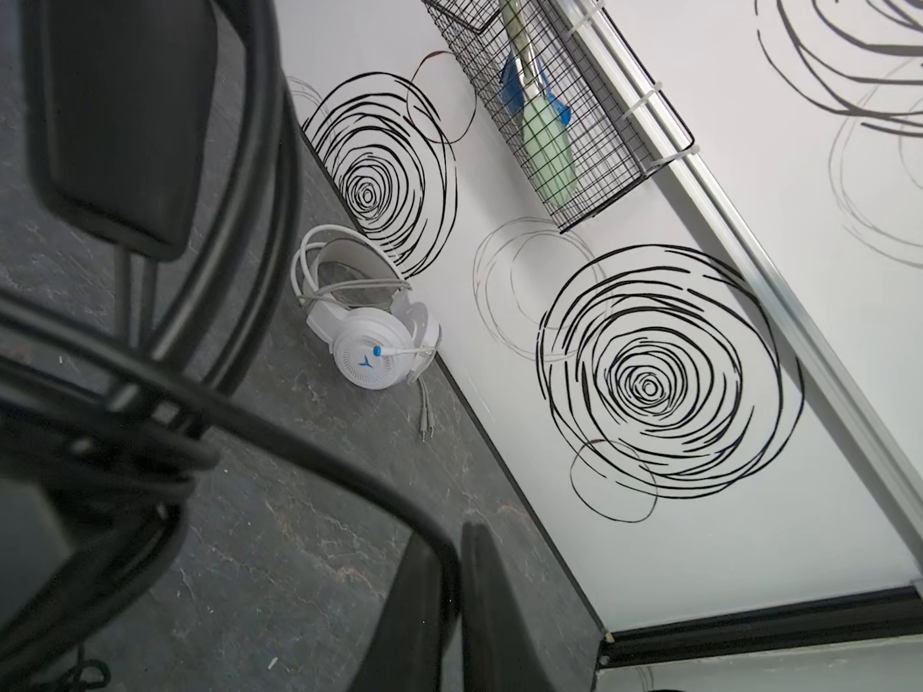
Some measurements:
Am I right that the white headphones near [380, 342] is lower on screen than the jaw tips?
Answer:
No
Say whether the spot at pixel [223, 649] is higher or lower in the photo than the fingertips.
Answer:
Lower
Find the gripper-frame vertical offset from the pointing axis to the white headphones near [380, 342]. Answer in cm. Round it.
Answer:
17 cm down
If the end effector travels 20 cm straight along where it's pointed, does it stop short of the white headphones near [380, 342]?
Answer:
Yes
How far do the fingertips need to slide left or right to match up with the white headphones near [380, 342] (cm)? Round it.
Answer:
7 cm to the left
